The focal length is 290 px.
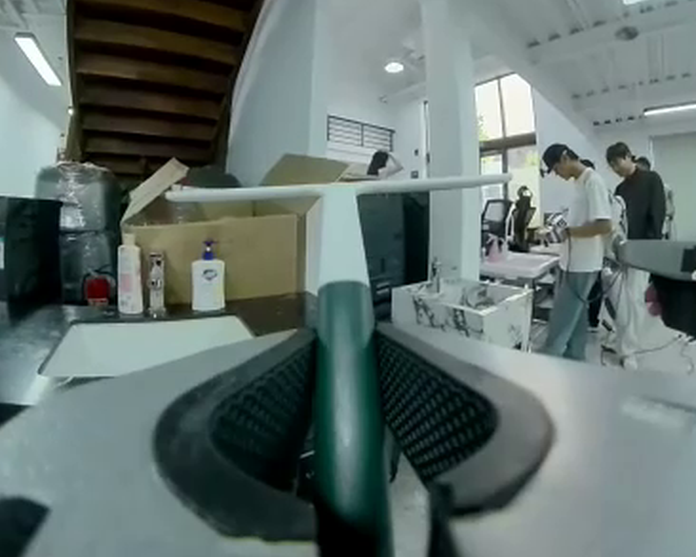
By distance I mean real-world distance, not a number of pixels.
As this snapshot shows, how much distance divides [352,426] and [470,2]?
2.64 meters

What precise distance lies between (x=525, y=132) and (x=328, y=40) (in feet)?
19.87

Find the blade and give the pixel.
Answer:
[329, 189]

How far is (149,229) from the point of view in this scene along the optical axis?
700 millimetres

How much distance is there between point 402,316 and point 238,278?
710 mm

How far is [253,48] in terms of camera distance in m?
1.71

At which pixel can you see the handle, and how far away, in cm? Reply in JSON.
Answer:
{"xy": [345, 375], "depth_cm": 10.7}

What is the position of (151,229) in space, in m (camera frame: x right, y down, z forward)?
(-0.552, -0.111, 0.703)

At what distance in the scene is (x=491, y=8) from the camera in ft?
5.11

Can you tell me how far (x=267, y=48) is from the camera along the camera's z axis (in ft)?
5.00

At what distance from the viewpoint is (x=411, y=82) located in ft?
20.66

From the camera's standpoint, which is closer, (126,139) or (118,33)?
(118,33)

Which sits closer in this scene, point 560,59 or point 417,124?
point 560,59

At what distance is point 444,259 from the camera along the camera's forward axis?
5.525 feet

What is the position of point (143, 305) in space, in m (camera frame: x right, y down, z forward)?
(-0.573, 0.105, 0.733)

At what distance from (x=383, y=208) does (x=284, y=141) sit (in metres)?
0.67

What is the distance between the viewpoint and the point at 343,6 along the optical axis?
3.63m

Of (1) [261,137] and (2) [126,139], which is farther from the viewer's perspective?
(2) [126,139]

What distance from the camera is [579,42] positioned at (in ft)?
5.56
